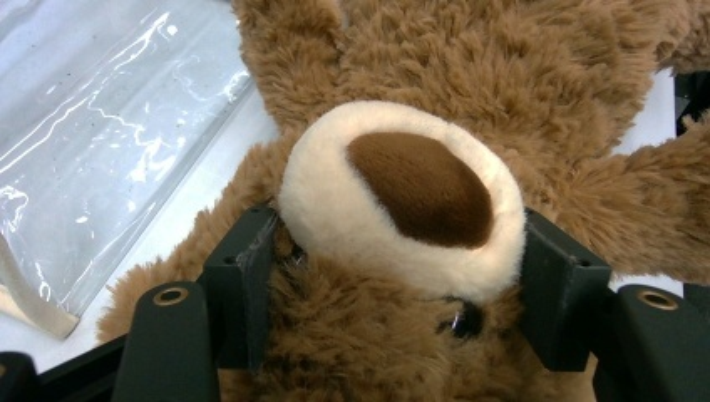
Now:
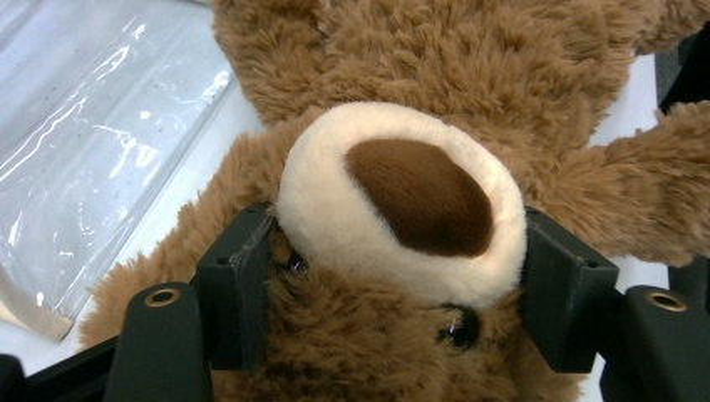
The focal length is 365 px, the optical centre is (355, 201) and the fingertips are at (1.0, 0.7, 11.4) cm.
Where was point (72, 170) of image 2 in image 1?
[84, 160]
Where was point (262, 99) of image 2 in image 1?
[280, 112]
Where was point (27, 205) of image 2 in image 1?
[36, 192]
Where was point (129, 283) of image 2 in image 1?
[146, 283]
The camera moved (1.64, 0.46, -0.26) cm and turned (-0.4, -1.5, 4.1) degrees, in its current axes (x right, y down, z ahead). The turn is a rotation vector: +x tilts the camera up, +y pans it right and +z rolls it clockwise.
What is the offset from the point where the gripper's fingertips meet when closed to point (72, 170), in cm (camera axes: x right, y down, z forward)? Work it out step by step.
Match in image 1: (84, 160)
Lens distortion: small
With the camera's turn undone = (84, 160) rotated by (0.4, 1.5, -4.1) degrees = (96, 177)
Disparity in x = 96 - 72 = 24 px
Pixels from centre = 96 - 355 = -259 px
Depth = (focal length * move right - pixels from centre * move ahead) / disparity = (365 * 1.64 - (-259) * (-0.26)) / 24 = (598.6 - 67.34) / 24 = 531.26 / 24 = 22.1 cm
Right of the camera: about -17.3 cm
Down from the camera: about -1.9 cm
From the fingertips = (right, down, depth) - fingertips = (-17.3, -1.9, 22.1) - (1.0, 0.7, 11.4) = (-18.3, -2.6, 10.7) cm
Is that point where the fingertips would close? no
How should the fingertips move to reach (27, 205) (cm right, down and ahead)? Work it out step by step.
Match in image 1: (36, 192)
Lens distortion: small
With the camera's turn undone = (36, 192) rotated by (0.4, 1.5, -4.1) degrees = (53, 212)
Disparity in x = 53 - 27 = 26 px
Pixels from centre = 53 - 355 = -302 px
Depth = (focal length * move right - pixels from centre * move ahead) / disparity = (365 * 1.64 - (-302) * (-0.26)) / 26 = (598.6 - 78.52) / 26 = 520.08 / 26 = 20.0 cm
Right of the camera: about -18.2 cm
Down from the camera: about 0.2 cm
From the fingertips = (right, down, depth) - fingertips = (-18.2, 0.2, 20.0) - (1.0, 0.7, 11.4) = (-19.2, -0.5, 8.6) cm
Is that point where the fingertips would close? no
